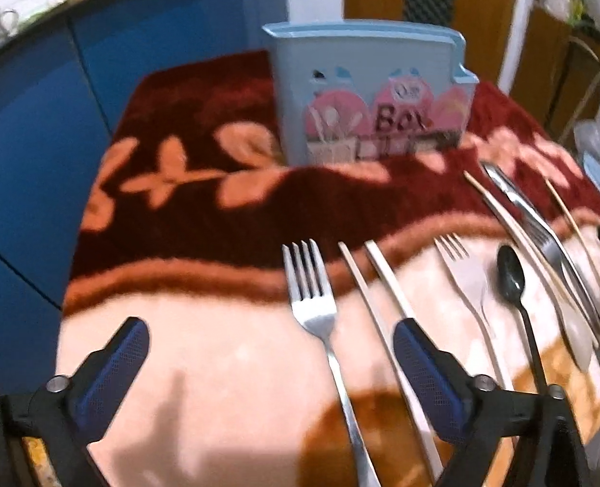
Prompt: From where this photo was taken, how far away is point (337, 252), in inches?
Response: 7.4

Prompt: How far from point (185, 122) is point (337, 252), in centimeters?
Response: 22.4

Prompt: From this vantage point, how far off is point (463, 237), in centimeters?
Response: 19.1

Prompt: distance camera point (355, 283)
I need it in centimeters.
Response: 17.5

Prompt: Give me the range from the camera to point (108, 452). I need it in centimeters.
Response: 11.0

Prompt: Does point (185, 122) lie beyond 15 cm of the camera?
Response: Yes.

